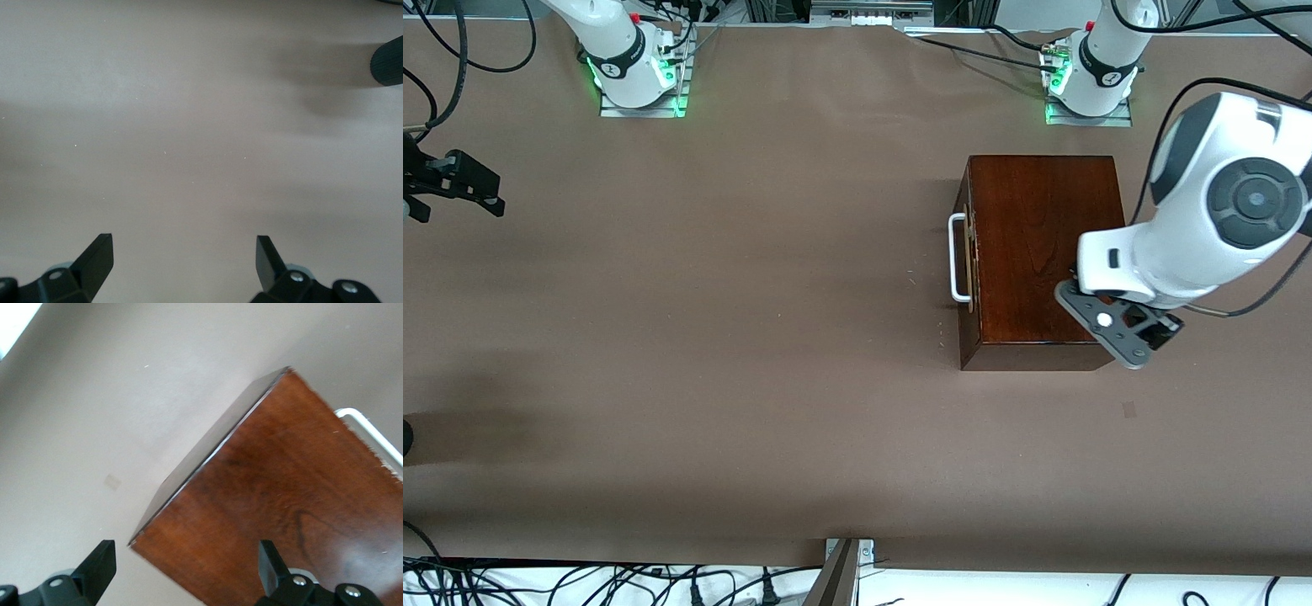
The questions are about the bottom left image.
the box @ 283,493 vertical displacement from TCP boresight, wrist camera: Up: 1.5cm.
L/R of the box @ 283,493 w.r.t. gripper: Right.
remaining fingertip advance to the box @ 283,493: 9.7cm.
